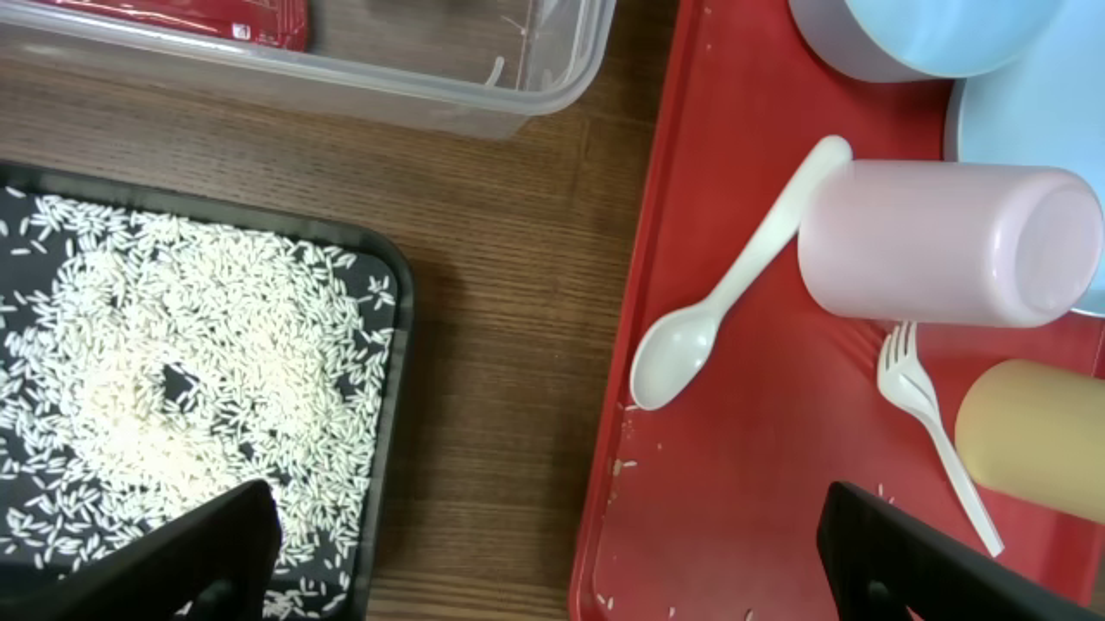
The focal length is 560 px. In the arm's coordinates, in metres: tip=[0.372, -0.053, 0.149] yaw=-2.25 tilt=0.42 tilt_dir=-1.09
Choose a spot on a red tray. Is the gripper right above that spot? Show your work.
Red tray: pixel (781, 425)
Going straight down, the gripper lands at: (487, 360)
Error right in the picture ≈ 0.148 m
Error up in the picture ≈ -0.035 m
Picture right, in the arm's axes = (cos(yaw), sin(yaw)) = (cos(-2.25), sin(-2.25)) = (-0.628, -0.778)
Picture up, in the arm's axes = (-sin(yaw), cos(yaw)) = (0.778, -0.628)
Move = error right × picture right + error up × picture up = 0.148 × (-0.628, -0.778) + (-0.035) × (0.778, -0.628) = (-0.120, -0.093) m
Goal = tip + move = (0.372, -0.053) + (-0.120, -0.093) = (0.252, -0.146) m
Length of the move = √((-0.120)² + (-0.093)²) = 0.152 m
Lined up (within 0.02 m)? 0.152 ≥ 0.02, so no
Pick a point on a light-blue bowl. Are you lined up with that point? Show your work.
Light-blue bowl: pixel (1026, 111)
Going straight down, the gripper lands at: (487, 360)
Error right in the picture ≈ 0.276 m
Error up in the picture ≈ 0.126 m
Picture right, in the arm's axes = (cos(yaw), sin(yaw)) = (cos(-2.25), sin(-2.25)) = (-0.628, -0.778)
Picture up, in the arm's axes = (-sin(yaw), cos(yaw)) = (0.778, -0.628)
Move = error right × picture right + error up × picture up = 0.276 × (-0.628, -0.778) + 0.126 × (0.778, -0.628) = (-0.075, -0.294) m
Goal = tip + move = (0.372, -0.053) + (-0.075, -0.294) = (0.297, -0.347) m
Length of the move = √((-0.075)² + (-0.294)²) = 0.303 m
Lined up (within 0.02 m)? 0.303 ≥ 0.02, so no
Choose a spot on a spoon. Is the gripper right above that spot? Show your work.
Spoon: pixel (677, 344)
Going straight down, the gripper lands at: (487, 360)
Error right in the picture ≈ 0.088 m
Error up in the picture ≈ 0.008 m
Picture right, in the arm's axes = (cos(yaw), sin(yaw)) = (cos(-2.25), sin(-2.25)) = (-0.628, -0.778)
Picture up, in the arm's axes = (-sin(yaw), cos(yaw)) = (0.778, -0.628)
Move = error right × picture right + error up × picture up = 0.088 × (-0.628, -0.778) + 0.008 × (0.778, -0.628) = (-0.049, -0.073) m
Goal = tip + move = (0.372, -0.053) + (-0.049, -0.073) = (0.323, -0.126) m
Length of the move = √((-0.049)² + (-0.073)²) = 0.088 m
Lined up (within 0.02 m)? 0.088 ≥ 0.02, so no
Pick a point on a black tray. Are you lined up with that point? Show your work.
Black tray: pixel (31, 180)
Going straight down, the gripper lands at: (487, 360)
Error right in the picture ≈ -0.173 m
Error up in the picture ≈ 0.075 m
Picture right, in the arm's axes = (cos(yaw), sin(yaw)) = (cos(-2.25), sin(-2.25)) = (-0.628, -0.778)
Picture up, in the arm's axes = (-sin(yaw), cos(yaw)) = (0.778, -0.628)
Move = error right × picture right + error up × picture up = -0.173 × (-0.628, -0.778) + 0.075 × (0.778, -0.628) = (0.167, 0.087) m
Goal = tip + move = (0.372, -0.053) + (0.167, 0.087) = (0.539, 0.034) m
Length of the move = √(0.167² + 0.087²) = 0.188 m
Lined up (within 0.02 m)? 0.188 ≥ 0.02, so no
